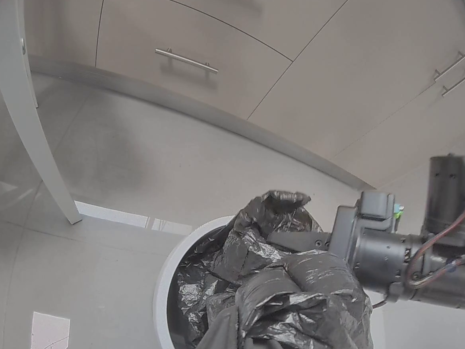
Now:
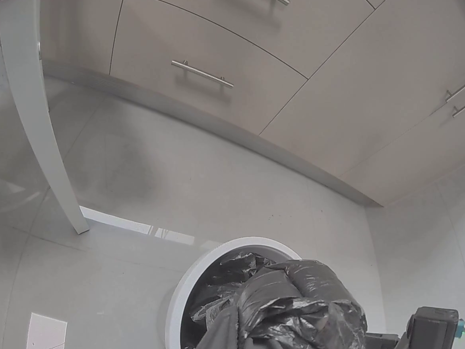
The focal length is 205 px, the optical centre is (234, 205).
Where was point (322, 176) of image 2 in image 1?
[313, 159]
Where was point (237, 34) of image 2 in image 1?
[220, 20]
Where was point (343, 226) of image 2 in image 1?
[335, 208]
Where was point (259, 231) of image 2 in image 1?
hidden
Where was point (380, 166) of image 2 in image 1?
[371, 147]
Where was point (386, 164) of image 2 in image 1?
[376, 145]
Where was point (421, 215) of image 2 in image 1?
[413, 196]
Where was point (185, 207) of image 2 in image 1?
[176, 194]
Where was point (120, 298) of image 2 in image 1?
[115, 285]
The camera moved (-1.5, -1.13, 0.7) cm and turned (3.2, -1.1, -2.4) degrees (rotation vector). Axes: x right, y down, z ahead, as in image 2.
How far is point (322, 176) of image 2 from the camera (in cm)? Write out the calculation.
In image 1: (313, 159)
Lens distortion: small
With the camera's turn undone = (313, 159) rotated by (-3.2, 1.1, 2.4) degrees = (318, 174)
Shift in x = 318 − 322 = -4 px, too small to triangulate
Estimated depth ≈ 83.4 cm
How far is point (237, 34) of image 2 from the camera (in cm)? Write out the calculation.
In image 1: (220, 20)
Lens distortion: too large to triangulate
Estimated depth ≈ 35.3 cm
